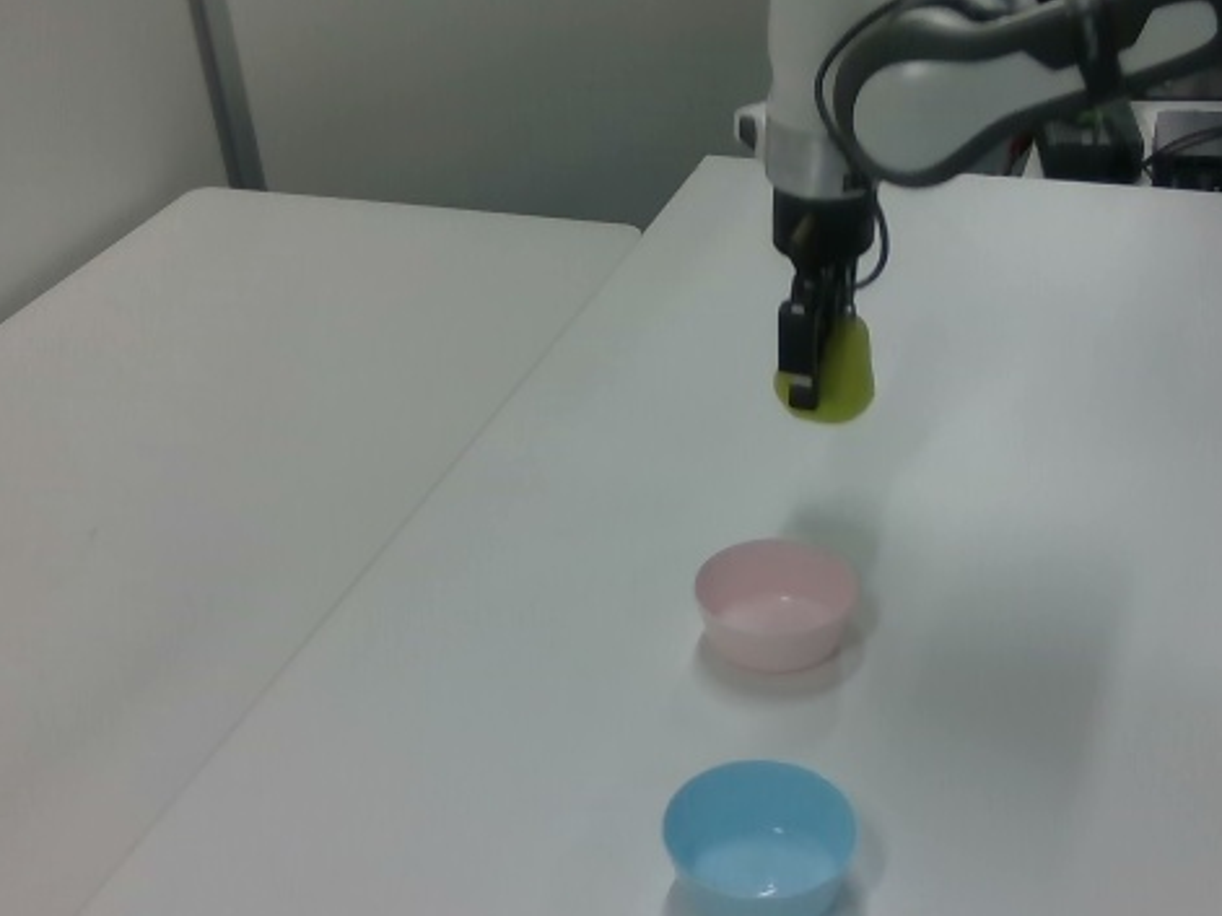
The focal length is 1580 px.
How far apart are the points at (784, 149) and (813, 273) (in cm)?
9.5
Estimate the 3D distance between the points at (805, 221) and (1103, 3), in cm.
28.0
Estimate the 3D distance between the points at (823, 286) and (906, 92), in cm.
22.5
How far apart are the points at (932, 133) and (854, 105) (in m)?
0.051
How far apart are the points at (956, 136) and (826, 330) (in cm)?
24.6
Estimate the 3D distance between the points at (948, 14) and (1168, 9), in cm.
13.5
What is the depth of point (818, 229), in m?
1.109
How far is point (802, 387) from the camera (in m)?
1.185
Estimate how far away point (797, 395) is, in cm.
119.1
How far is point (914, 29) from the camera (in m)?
0.923
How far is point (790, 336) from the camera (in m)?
1.137
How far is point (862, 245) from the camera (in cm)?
112.6
